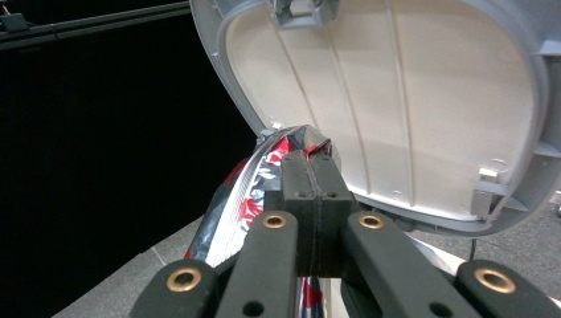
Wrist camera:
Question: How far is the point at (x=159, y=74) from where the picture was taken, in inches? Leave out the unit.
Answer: 39.9

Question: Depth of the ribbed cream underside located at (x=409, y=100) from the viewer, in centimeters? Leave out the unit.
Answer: 13.7

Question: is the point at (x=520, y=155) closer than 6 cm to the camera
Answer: No.

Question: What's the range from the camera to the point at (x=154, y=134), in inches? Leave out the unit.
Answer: 42.4

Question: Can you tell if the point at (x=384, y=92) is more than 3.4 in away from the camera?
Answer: Yes.

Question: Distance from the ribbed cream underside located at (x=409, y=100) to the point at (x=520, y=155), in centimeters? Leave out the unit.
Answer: 4.9

